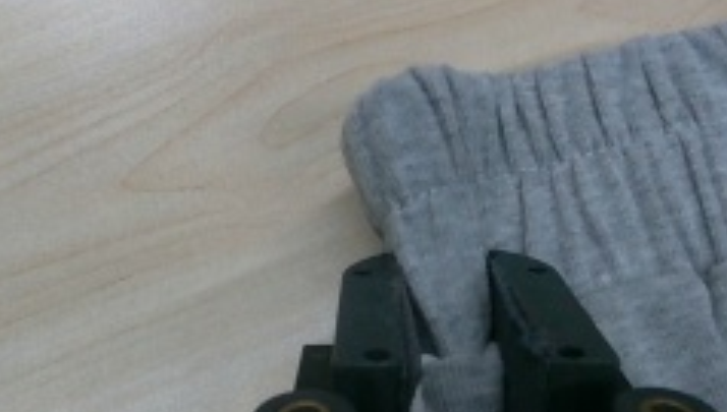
(1) From this vantage point, how far off is the spot at pixel 456,169 (millimeters)?
Solution: Around 105 mm.
(2) depth of the spot at pixel 114,410
I need it in millimeters.
Solution: Depth: 109 mm.
(3) how far the spot at pixel 416,141 from the spot at pixel 1,331
I need it in millimeters.
Solution: About 77 mm, straight-line.
